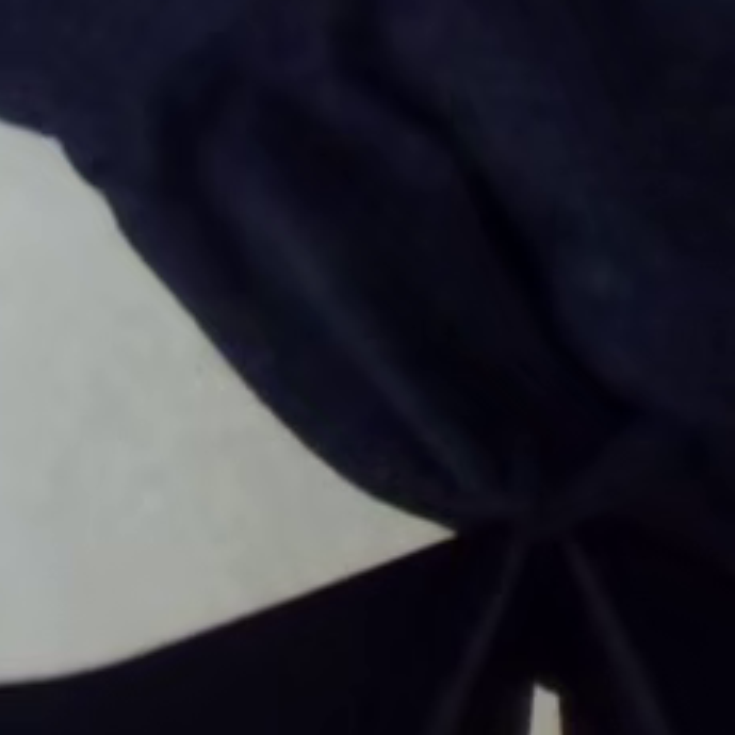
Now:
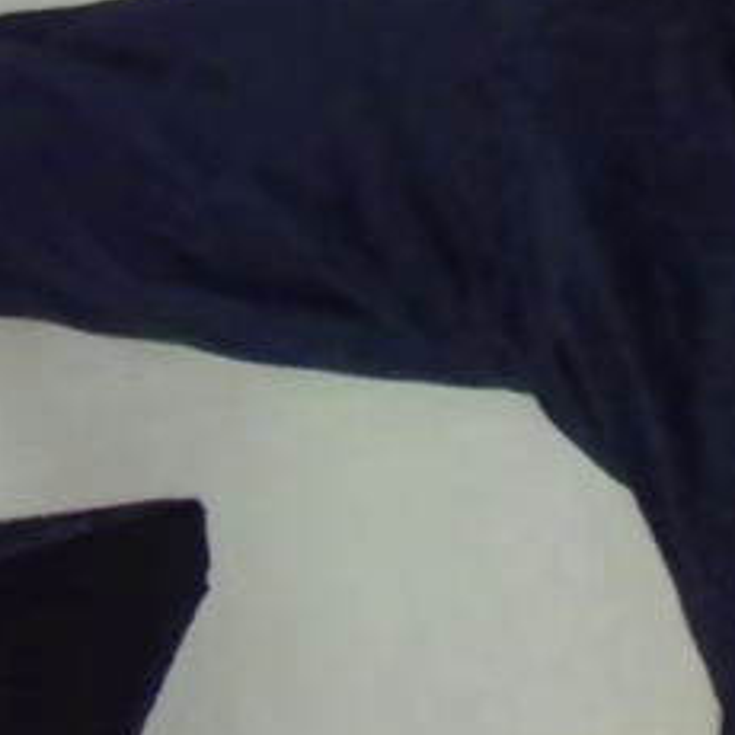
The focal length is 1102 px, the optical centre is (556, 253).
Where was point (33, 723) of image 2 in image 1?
on the gripper
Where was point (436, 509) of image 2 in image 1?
out of view
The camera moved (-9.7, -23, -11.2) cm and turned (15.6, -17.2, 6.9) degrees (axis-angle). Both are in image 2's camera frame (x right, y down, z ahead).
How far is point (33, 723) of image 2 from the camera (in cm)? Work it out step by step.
Match in image 1: it moves with the camera, so can't triangulate
Estimated depth ≈ 7.2 cm
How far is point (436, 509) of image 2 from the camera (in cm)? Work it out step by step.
Match in image 1: out of view, so can't triangulate
Estimated depth ≈ 36.7 cm
